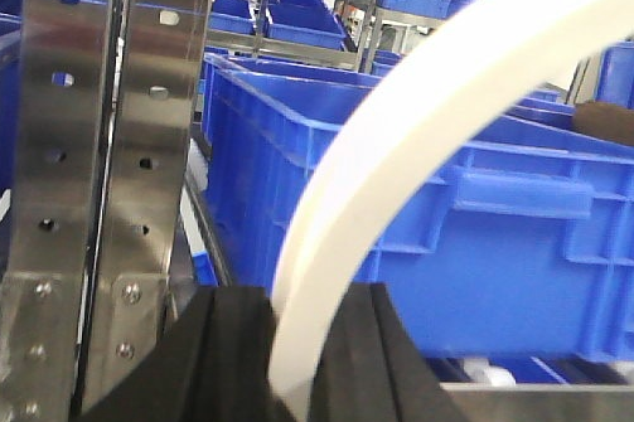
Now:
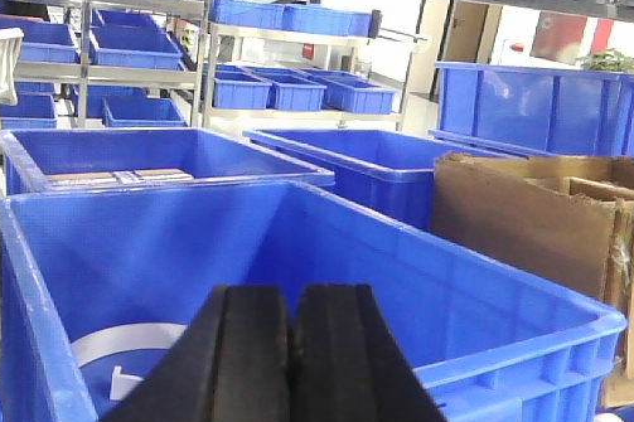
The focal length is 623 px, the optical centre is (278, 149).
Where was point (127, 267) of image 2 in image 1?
hidden
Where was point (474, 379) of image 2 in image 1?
[559, 166]
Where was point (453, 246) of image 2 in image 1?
[571, 135]
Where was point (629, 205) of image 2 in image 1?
out of view
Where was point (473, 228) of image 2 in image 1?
hidden
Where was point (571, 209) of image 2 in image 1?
out of view
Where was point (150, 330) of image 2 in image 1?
hidden
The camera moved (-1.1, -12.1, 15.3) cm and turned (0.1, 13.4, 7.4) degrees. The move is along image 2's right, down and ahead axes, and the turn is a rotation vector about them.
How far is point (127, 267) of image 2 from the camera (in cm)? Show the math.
In image 1: hidden, so can't triangulate
Depth ≈ 66.0 cm
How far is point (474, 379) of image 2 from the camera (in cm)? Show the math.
In image 1: (559, 166)
Lens distortion: small
Corrected for the turn = (559, 166) rotated by (-0.1, -13.4, -7.4) degrees = (398, 141)
Disparity in y = 141 − 379 = -238 px
Pixels from centre = 141 − 149 = -8 px
Depth = (focal length × move down − pixels from centre × move ahead) / disparity = (623 × (-12.1) − (-8) × 15.3) / (-238) = (-7538.3 − (-122.4)) / (-238) = -7415.9 / (-238) = 31.2 cm
